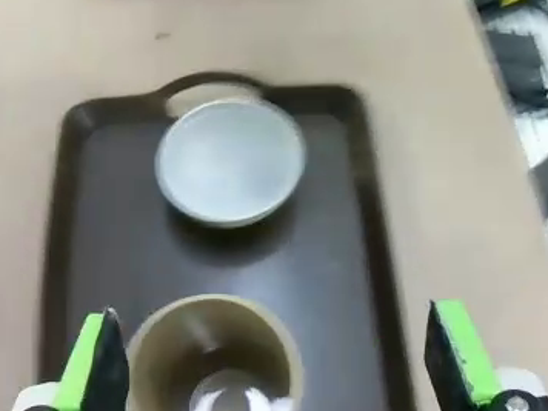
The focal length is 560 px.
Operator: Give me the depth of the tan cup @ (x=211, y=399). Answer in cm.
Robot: 41 centimetres or so.
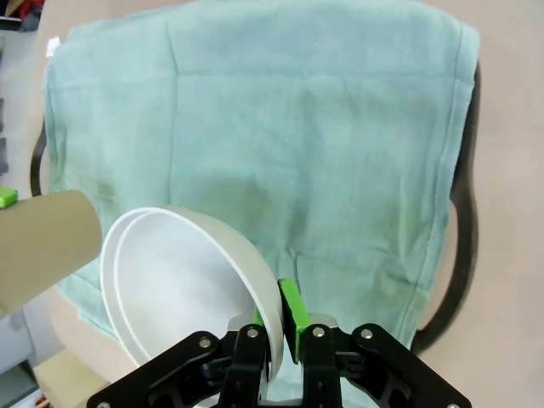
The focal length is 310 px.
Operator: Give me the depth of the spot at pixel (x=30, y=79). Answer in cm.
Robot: 32 centimetres or so.
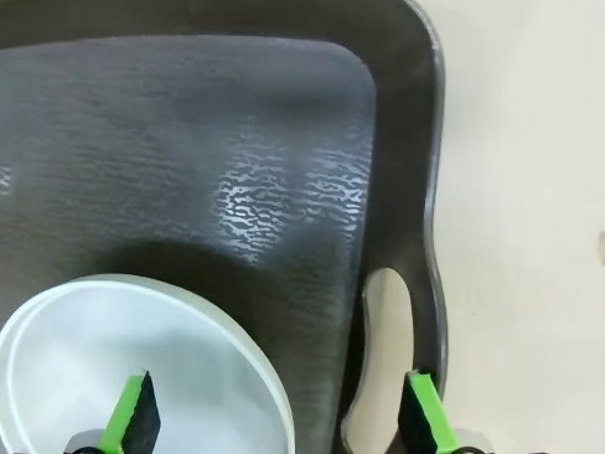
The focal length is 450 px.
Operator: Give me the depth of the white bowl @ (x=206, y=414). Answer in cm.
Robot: 16 centimetres or so.
